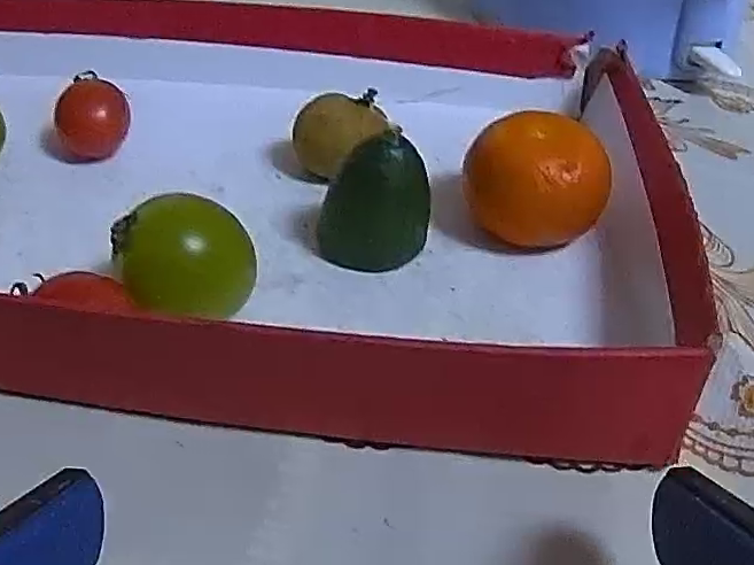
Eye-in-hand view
If a tool must reach the green cut fruit at pixel x=379, y=203 from the side facing the small red tomato at pixel x=92, y=115, is that right or left, from the camera's view?
Answer: left
If someone accidentally deleted half the image and the small red tomato at pixel x=92, y=115 survived, which half went, right or left?
Answer: right
